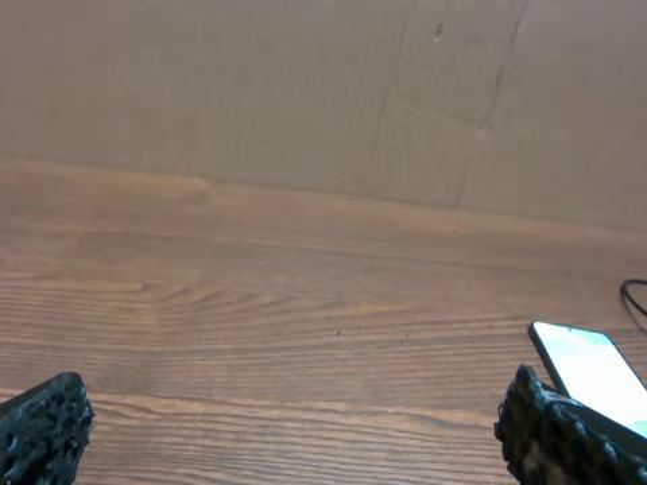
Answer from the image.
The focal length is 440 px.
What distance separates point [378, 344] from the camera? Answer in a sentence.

I'd estimate 0.370 metres.

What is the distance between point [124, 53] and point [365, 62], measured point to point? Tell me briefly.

About 0.298 metres.

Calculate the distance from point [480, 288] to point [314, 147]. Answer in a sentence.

It's about 0.285 metres.

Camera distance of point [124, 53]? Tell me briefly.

Roughly 0.519 metres from the viewpoint.

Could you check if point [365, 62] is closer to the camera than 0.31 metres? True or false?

False.

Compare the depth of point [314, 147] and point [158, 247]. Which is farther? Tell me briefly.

Point [314, 147], I'd say.

